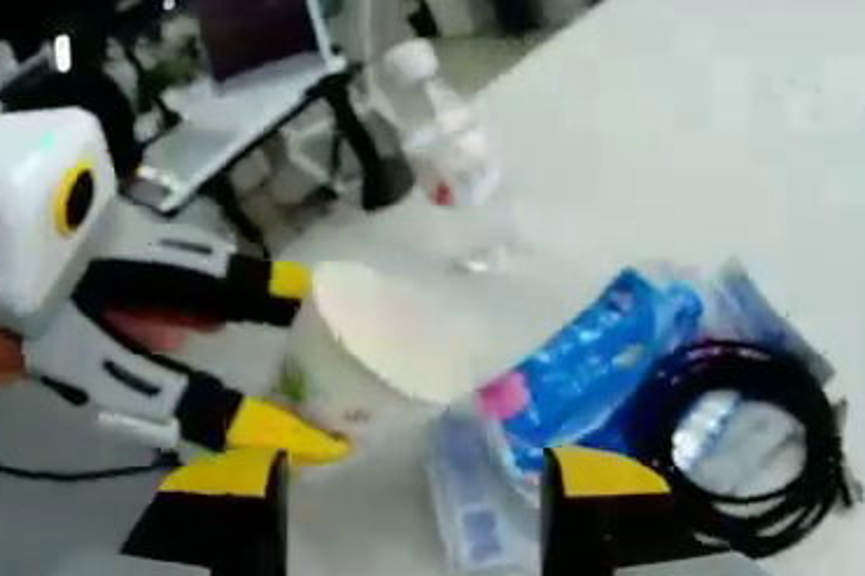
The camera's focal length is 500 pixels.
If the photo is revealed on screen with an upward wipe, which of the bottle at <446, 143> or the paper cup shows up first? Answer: The paper cup.
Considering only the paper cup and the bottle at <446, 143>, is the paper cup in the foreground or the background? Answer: The foreground.
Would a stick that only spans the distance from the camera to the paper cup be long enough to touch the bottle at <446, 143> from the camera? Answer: No.
